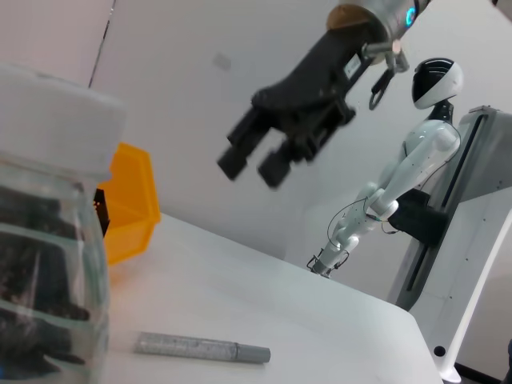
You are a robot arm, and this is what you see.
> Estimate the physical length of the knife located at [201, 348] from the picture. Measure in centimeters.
11.2
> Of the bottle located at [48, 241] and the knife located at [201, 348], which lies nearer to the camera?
bottle
